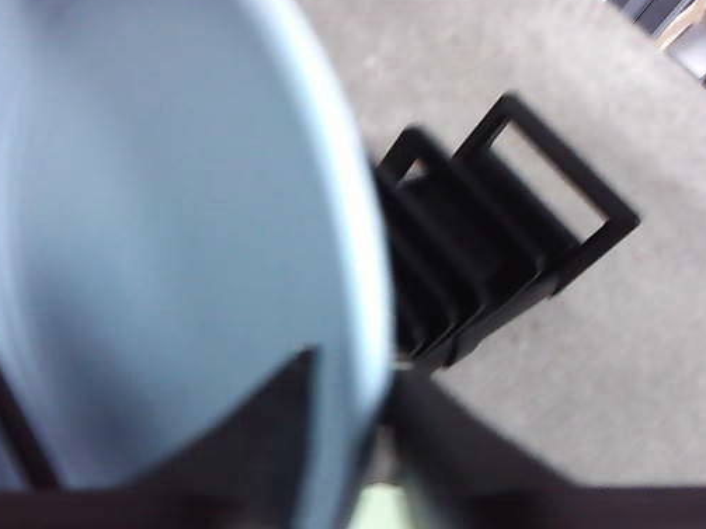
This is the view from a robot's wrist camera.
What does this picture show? A blurry, pale blue rounded object like a plate fills the left side, with a black slotted rack beyond it on a light grey mottled surface and dark blurred shapes at the bottom edge.
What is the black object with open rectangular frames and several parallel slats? A slotted rack, like a dish rack
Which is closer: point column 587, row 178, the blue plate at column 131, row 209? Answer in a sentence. It's the blue plate at column 131, row 209.
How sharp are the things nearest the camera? They are badly out of focus, with soft, blurry edges.
